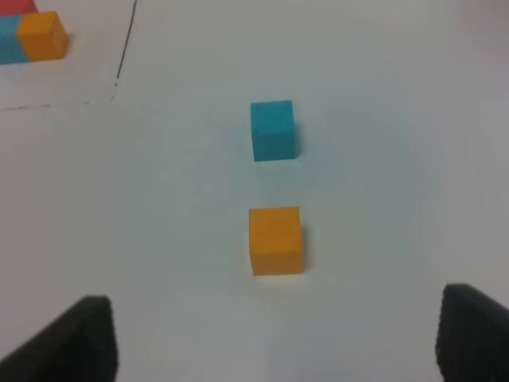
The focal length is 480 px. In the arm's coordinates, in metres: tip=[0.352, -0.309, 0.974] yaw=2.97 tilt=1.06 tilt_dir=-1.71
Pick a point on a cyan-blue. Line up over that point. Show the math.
Cyan-blue: pixel (273, 130)
Spot straight below the gripper: below the picture
Error right in the picture ≈ 0.003 m
Error up in the picture ≈ 0.262 m
Picture right, in the arm's axes = (cos(yaw), sin(yaw)) = (cos(2.97), sin(2.97)) = (-0.985, 0.171)
Picture up, in the arm's axes = (-sin(yaw), cos(yaw)) = (-0.171, -0.985)
Move = error right * picture right + error up * picture up = 0.003 * (-0.985, 0.171) + 0.262 * (-0.171, -0.985) = (-0.048, -0.258) m
Goal = tip + move = (0.352, -0.309) + (-0.048, -0.258) = (0.304, -0.567) m
Distance to move = sqrt((-0.048)^2 + (-0.258)^2) = 0.262 m
Already lined up (within 0.02 m)? 0.262 >= 0.02, so no
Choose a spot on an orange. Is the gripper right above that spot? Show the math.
Orange: pixel (276, 240)
Spot straight below the gripper: below the picture
Error right in the picture ≈ 0.002 m
Error up in the picture ≈ 0.147 m
Picture right, in the arm's axes = (cos(yaw), sin(yaw)) = (cos(2.97), sin(2.97)) = (-0.985, 0.171)
Picture up, in the arm's axes = (-sin(yaw), cos(yaw)) = (-0.171, -0.985)
Move = error right * picture right + error up * picture up = 0.002 * (-0.985, 0.171) + 0.147 * (-0.171, -0.985) = (-0.027, -0.144) m
Goal = tip + move = (0.352, -0.309) + (-0.027, -0.144) = (0.325, -0.453) m
Distance to move = sqrt((-0.027)^2 + (-0.144)^2) = 0.147 m
Lined up (within 0.02 m)? 0.147 >= 0.02, so no
